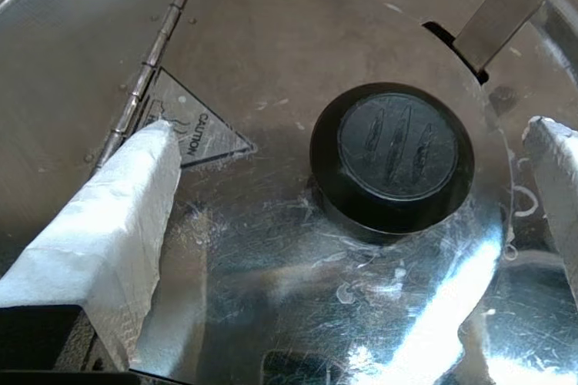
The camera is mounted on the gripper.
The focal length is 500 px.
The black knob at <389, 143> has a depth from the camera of one hundred thirty millimetres.
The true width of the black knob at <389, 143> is forty-one millimetres.
